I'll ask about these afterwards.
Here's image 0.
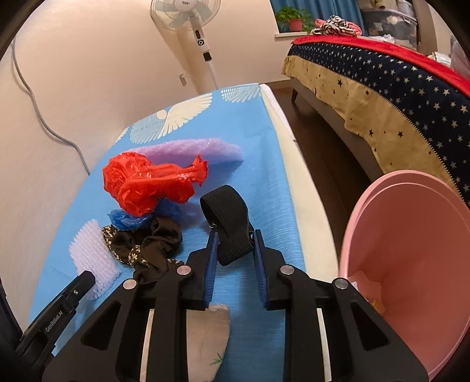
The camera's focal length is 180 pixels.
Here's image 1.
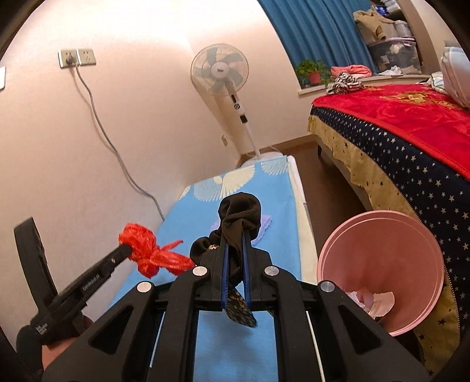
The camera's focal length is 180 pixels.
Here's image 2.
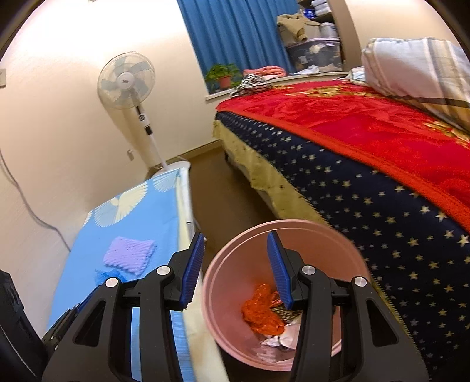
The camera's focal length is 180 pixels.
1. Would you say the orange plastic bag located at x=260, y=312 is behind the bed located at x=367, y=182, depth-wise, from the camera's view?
Yes
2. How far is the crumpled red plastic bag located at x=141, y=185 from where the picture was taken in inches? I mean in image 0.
5 in
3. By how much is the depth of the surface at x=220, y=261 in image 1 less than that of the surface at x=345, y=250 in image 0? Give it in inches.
1 in
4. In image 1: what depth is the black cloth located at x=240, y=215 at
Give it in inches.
5 in
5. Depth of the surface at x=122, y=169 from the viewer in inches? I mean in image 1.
19 in
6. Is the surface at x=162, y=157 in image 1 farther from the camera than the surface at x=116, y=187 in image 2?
No
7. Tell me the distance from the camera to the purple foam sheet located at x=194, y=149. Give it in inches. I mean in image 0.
6 in
